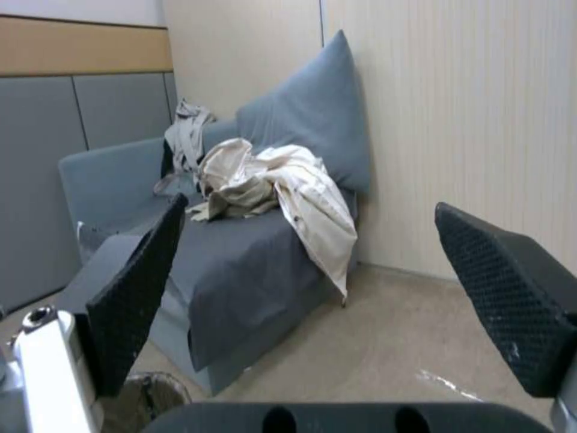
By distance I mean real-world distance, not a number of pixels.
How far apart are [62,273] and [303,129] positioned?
4.994ft

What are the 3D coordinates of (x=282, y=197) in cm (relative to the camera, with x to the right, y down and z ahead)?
(-2.2, -4.9, 93.4)

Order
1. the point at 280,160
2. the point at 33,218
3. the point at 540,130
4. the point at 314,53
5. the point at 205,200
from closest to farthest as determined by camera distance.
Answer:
the point at 540,130, the point at 280,160, the point at 314,53, the point at 205,200, the point at 33,218

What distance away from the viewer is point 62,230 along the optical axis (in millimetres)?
1627

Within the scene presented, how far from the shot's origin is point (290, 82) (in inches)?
45.12

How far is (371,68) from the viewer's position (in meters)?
1.065

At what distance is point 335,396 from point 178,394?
424mm

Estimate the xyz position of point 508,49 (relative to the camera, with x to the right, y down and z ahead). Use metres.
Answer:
(0.603, -0.350, 0.806)

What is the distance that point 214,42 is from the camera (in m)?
1.618

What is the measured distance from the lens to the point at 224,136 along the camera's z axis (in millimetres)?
1454

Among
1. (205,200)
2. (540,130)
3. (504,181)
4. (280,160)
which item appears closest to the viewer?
(540,130)

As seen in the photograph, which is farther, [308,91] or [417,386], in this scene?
[308,91]

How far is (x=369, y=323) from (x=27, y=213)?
1.741 m

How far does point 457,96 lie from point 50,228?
1970mm

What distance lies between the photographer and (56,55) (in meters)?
1.555

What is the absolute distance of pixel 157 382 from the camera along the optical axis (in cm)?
43.3

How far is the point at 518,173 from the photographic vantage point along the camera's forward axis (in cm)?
84.4

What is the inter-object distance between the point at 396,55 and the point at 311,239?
56.5 cm

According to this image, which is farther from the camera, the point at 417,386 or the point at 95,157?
the point at 95,157

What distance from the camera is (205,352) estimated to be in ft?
2.236

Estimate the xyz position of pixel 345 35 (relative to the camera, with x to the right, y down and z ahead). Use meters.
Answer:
(0.196, -0.484, 1.038)

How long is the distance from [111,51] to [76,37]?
0.171 m

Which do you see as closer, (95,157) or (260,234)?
(260,234)
